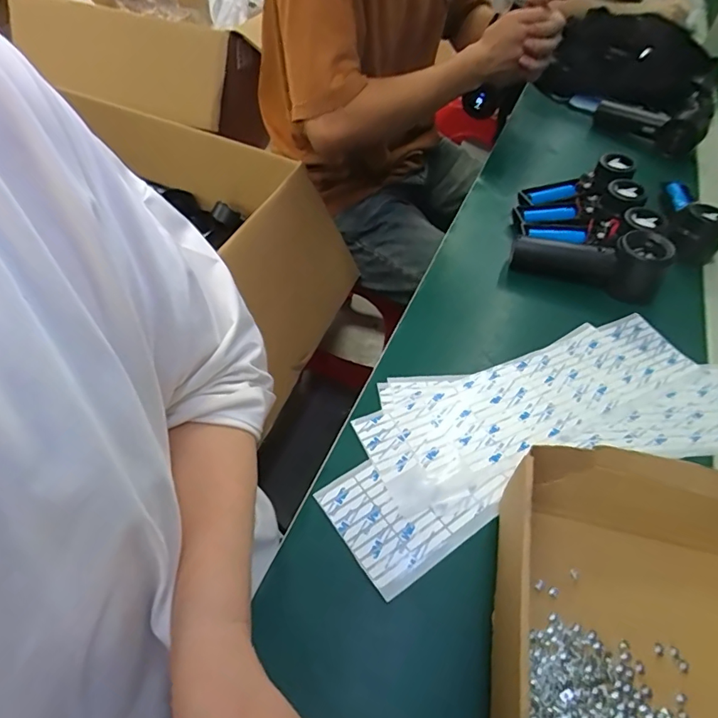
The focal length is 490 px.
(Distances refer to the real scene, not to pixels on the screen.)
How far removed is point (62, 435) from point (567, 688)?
12.58 inches

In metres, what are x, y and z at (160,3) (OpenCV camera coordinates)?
(-0.571, -1.026, 1.415)

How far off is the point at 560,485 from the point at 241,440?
0.239m

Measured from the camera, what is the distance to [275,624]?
1.050 feet

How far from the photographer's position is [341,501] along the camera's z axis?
0.375 meters

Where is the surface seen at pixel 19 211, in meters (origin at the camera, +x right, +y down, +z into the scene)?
(-0.138, -0.060, 0.199)

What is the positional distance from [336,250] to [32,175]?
638 mm

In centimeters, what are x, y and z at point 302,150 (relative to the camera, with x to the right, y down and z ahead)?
(-10.4, -38.2, 89.8)

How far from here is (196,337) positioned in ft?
1.081

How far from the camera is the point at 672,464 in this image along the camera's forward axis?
0.356m

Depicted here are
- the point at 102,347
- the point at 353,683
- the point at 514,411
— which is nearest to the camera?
the point at 102,347

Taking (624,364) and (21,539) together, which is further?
(624,364)

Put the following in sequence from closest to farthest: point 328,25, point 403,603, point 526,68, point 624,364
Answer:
1. point 403,603
2. point 624,364
3. point 328,25
4. point 526,68

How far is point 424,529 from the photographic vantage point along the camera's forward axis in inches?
14.42

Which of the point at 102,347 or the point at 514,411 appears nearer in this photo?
the point at 102,347

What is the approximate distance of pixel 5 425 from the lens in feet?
0.612

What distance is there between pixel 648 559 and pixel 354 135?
76.4 cm

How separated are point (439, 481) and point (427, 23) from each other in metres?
0.781

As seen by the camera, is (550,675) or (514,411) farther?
(514,411)

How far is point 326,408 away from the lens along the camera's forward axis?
4.277ft

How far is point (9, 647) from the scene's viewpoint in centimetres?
19.8

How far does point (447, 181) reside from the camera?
1.091 metres

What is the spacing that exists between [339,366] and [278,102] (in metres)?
0.637
